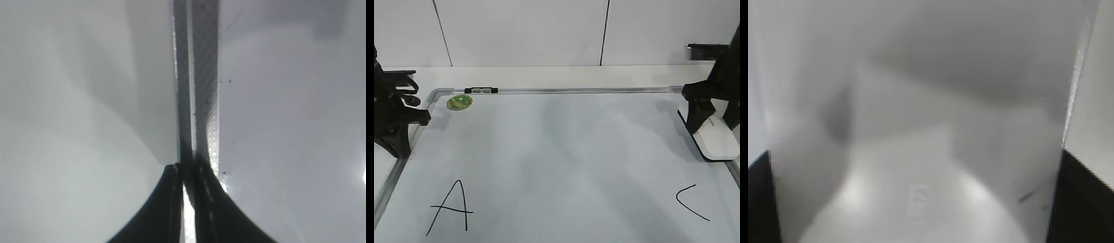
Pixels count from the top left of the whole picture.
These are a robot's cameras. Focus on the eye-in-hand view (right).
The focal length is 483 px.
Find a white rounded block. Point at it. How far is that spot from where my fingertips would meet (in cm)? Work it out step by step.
Where the fingertips would meet: at (913, 177), depth ≈ 12.1 cm
White rounded block: at (916, 104), depth ≈ 9.5 cm
Ahead = object depth - fingertip depth = 9.5 - 12.1 = -2.6 cm
Right of the fingertips ≈ 0.1 cm
Down from the fingertips ≈ -2.0 cm
Total distance = √(ahead² + right² + down²) = √((-2.6)² + 0.1² + (-2.0)²) = 3.3 cm
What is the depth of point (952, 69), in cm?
9.3
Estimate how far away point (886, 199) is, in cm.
10.4
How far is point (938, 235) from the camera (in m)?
0.109
